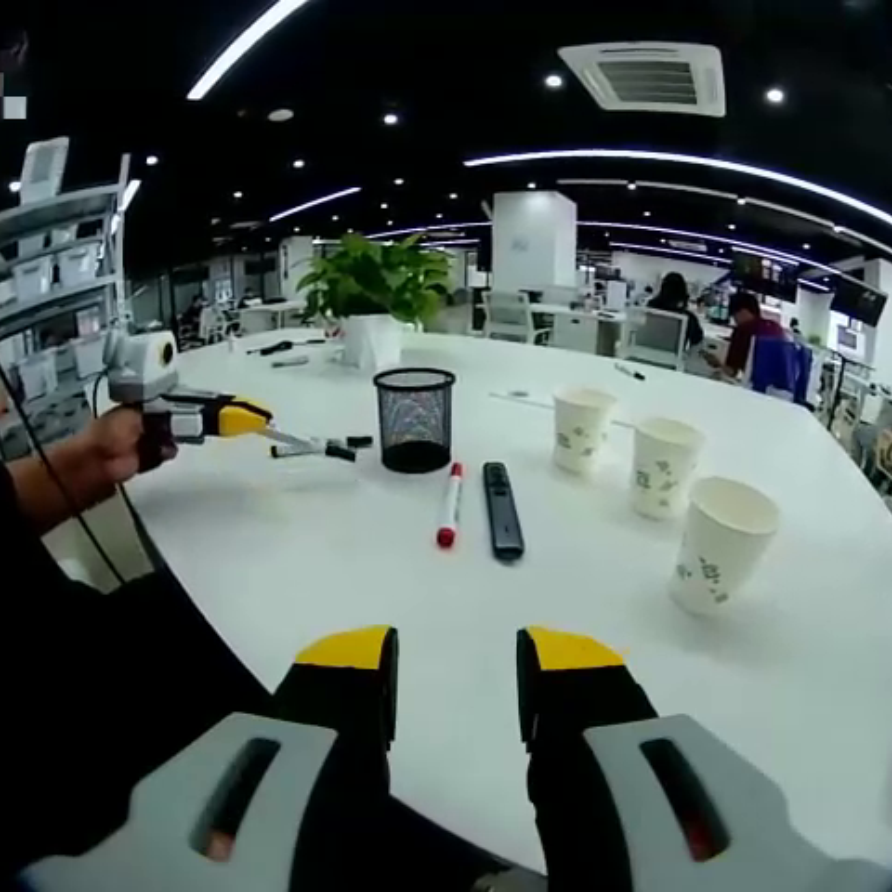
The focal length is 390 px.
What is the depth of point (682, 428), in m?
0.330
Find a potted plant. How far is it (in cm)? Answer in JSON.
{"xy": [370, 287], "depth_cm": 78.9}
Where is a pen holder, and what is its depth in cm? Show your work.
Pixel: (411, 394)
Opposite edges: (380, 420), (450, 420)
Span in the image = 450 - 380 = 70 px
Physical span ≈ 7.5 cm
Depth = focal length * physical span / span in the image = 390 * 7.5 / 70 = 41.8 cm
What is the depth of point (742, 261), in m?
2.198
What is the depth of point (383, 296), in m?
0.798
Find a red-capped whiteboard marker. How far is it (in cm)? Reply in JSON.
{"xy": [448, 519], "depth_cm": 32.9}
